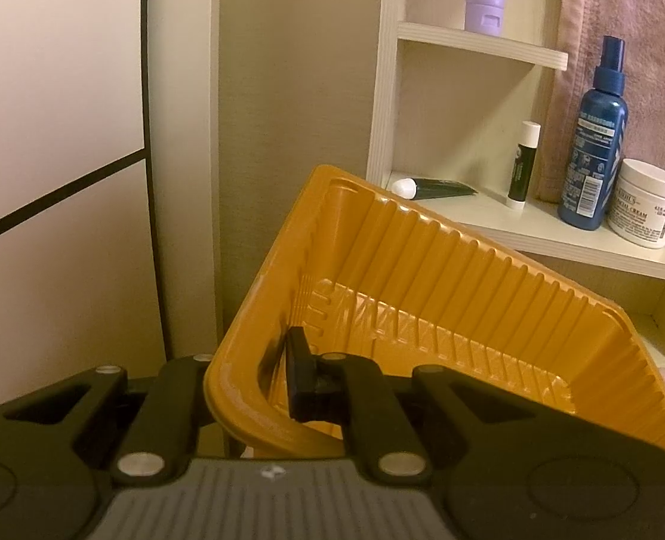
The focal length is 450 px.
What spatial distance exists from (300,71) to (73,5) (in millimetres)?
204

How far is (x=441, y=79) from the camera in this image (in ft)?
1.130

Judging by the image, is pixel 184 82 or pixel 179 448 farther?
pixel 184 82

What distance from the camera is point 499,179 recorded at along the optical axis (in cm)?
37.7

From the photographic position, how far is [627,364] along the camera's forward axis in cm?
26.0

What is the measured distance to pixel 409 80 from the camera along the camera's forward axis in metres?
0.351

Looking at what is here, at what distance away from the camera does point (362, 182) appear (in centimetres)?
27.2

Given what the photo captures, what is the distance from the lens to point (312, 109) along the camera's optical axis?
1.263ft

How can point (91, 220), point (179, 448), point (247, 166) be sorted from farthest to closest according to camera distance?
point (247, 166), point (91, 220), point (179, 448)

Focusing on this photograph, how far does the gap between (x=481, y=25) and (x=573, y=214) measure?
0.163m

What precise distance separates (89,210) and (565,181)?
397mm

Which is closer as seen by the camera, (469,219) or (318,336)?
(318,336)

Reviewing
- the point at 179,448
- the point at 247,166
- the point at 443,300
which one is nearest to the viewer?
the point at 179,448

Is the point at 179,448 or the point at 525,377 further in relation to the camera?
the point at 525,377

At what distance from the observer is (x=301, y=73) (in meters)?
0.368

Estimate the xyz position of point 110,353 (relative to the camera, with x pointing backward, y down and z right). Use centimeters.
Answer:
(-39.7, 8.7, -21.7)

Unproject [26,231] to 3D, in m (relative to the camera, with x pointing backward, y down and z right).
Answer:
(-0.267, -0.024, -0.221)

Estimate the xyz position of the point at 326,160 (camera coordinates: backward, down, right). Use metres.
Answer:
(-0.411, -0.103, -0.005)

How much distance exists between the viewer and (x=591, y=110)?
11.08 inches

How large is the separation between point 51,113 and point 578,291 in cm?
40.1

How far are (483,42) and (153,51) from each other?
28.2 centimetres

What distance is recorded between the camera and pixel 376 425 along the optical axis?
74 mm

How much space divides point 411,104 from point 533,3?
144 millimetres
